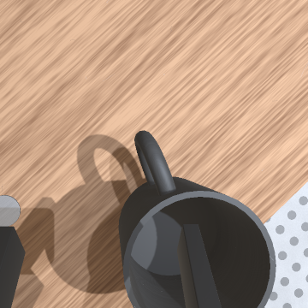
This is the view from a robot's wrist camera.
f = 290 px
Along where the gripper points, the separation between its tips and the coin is 6.7 cm.
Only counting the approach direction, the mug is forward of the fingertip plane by 5.7 cm.
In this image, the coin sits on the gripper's left.
